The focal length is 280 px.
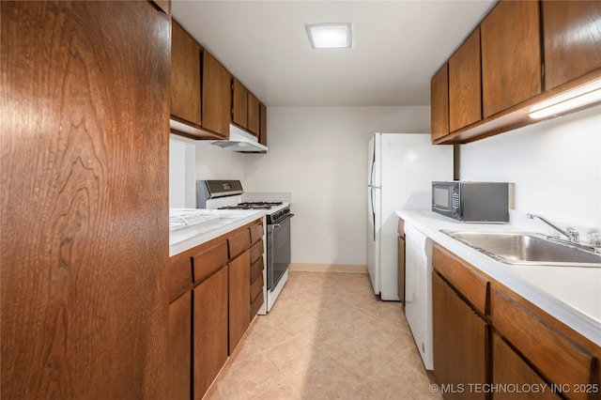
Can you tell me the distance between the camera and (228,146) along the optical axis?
298 centimetres

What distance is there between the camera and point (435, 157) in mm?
2738

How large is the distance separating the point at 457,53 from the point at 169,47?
1.99 m

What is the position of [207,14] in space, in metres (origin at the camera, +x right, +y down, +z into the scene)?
(-0.55, -1.09, 1.65)

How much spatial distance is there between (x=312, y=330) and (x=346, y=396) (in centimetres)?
72

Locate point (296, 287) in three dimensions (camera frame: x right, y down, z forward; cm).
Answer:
(-5, 101, 323)

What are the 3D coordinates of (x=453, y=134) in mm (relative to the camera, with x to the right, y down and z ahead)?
(1177, -503, 2164)

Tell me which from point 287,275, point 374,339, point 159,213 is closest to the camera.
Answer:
point 159,213

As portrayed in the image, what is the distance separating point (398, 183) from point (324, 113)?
5.02 ft

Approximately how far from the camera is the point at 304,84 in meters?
2.84

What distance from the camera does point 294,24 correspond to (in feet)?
5.74

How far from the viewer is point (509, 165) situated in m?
1.96

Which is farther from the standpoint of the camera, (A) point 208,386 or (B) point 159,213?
(A) point 208,386

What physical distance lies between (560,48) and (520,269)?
904 millimetres

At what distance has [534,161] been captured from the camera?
5.57 feet

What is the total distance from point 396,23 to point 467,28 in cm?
47

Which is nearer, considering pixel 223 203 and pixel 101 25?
pixel 101 25

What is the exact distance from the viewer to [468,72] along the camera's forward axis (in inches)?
73.5

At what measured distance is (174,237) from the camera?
4.36 feet

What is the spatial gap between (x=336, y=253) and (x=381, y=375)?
2044 mm

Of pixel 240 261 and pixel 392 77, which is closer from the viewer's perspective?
pixel 240 261

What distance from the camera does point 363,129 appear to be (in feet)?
12.1

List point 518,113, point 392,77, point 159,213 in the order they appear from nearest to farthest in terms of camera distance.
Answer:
point 159,213 → point 518,113 → point 392,77
